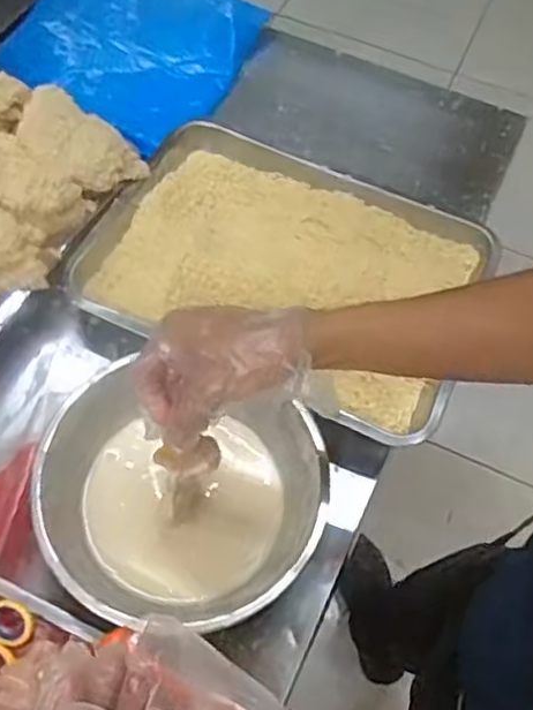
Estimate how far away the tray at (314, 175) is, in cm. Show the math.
Endpoints: (75, 236), (453, 387)
True size: about 42.2 cm
Size in pixels = sqrt((453 - 75)^2 + (387 - 236)^2) = 407 px
Focal length: about 740 px
Distance = focal length * true size / size in pixels = 740 * 42.2 / 407 = 76.7 cm
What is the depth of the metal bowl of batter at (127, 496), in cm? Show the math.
Endpoints: (30, 494), (331, 494)
True size: about 25.2 cm
Size in pixels = 331 - 30 = 301 px
Distance = focal length * true size / size in pixels = 740 * 25.2 / 301 = 62.0 cm
